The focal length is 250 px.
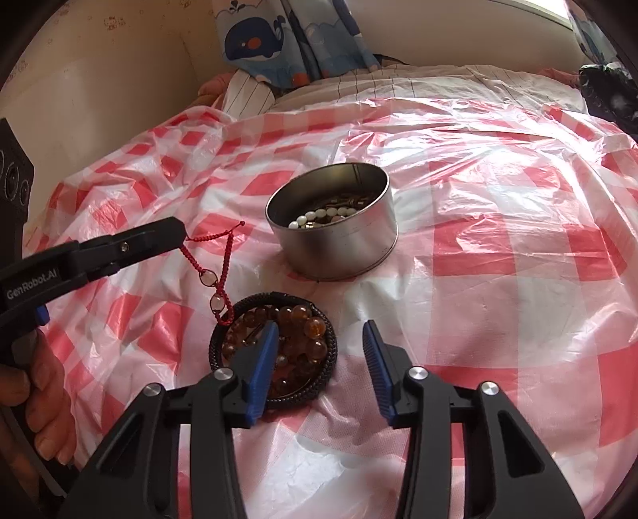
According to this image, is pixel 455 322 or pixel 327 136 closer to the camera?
pixel 455 322

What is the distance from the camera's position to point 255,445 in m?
0.106

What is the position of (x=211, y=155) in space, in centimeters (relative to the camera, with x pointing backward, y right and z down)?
(-50.0, -25.7, -26.7)

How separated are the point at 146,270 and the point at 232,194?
14.6 cm

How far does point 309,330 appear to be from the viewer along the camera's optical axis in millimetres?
129

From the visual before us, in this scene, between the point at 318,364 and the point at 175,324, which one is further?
the point at 175,324

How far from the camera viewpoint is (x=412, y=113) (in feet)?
1.238

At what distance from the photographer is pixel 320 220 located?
0.215m

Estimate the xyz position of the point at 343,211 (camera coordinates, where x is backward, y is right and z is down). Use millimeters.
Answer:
(-213, 21, -50)

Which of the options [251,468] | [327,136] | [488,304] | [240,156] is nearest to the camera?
[251,468]

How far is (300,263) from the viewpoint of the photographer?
0.600 ft

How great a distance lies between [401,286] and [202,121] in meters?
0.648

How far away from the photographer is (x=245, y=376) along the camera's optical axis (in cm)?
8.0

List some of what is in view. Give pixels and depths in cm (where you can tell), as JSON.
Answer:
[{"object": "checked plastic sheet", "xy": [498, 239], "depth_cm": 13.6}, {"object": "round metal tin", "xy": [339, 247], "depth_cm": 16.0}, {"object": "red cord bracelet", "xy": [217, 263]}, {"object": "black braided bracelet", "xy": [323, 367]}, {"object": "white bead bracelet", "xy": [319, 215]}]

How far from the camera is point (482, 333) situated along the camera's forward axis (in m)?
0.110

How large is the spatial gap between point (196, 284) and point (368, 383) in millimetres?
152

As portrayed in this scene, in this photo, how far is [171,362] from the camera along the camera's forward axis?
15.7 cm

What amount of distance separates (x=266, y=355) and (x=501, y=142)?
35.4 centimetres
